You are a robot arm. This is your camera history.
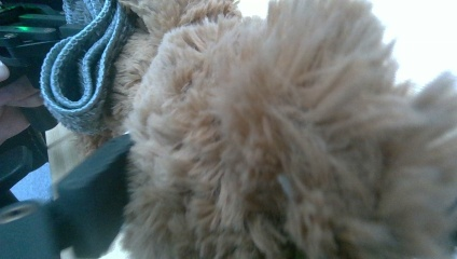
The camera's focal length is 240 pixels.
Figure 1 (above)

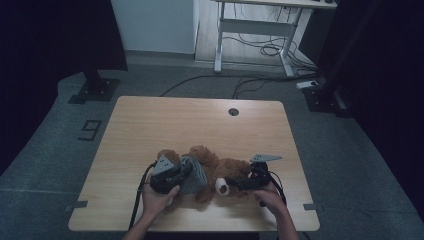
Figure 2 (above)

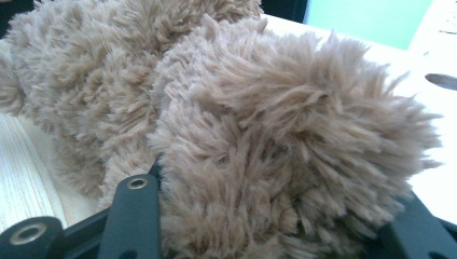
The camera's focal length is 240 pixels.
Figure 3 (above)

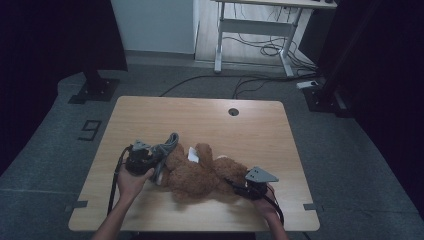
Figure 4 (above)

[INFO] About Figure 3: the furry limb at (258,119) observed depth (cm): 6.5
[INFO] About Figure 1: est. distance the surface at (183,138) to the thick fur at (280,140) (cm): 2.8
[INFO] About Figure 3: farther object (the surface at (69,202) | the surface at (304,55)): surface at (69,202)
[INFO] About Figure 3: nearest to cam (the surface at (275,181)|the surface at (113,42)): surface at (275,181)
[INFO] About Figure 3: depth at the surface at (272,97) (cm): 6.5
